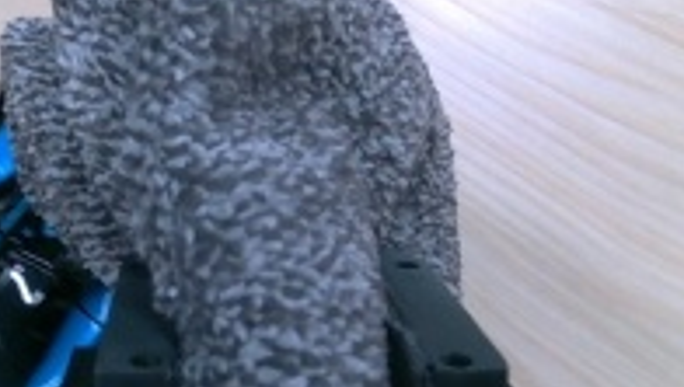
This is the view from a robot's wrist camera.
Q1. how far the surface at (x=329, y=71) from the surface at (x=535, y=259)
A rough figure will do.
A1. I get 14 centimeters.

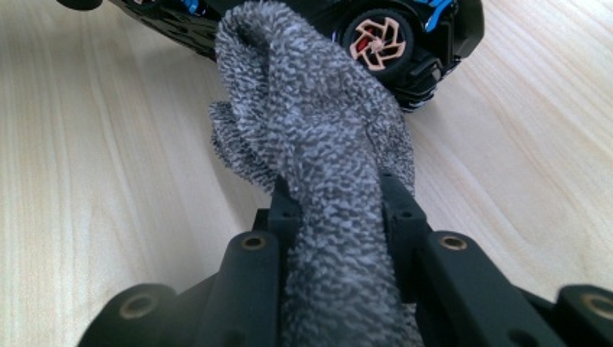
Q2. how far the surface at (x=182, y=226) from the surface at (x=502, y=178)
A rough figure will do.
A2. I get 14 centimeters.

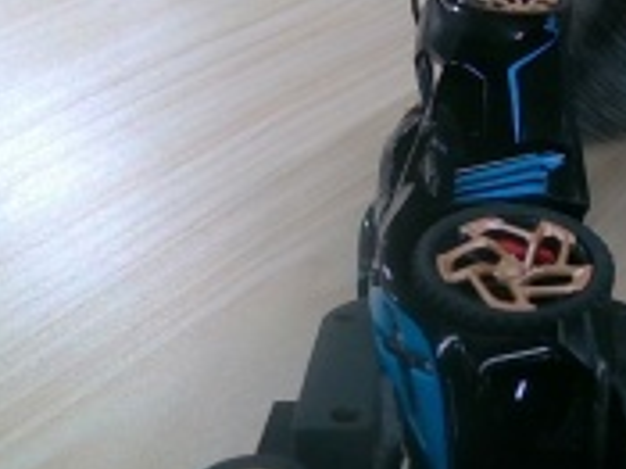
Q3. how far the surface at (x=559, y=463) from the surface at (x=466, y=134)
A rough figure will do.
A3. I get 5 centimeters.

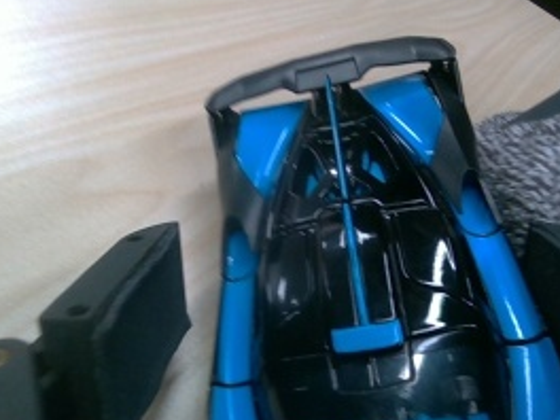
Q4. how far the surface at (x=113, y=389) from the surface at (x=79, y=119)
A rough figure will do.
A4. I get 11 centimeters.

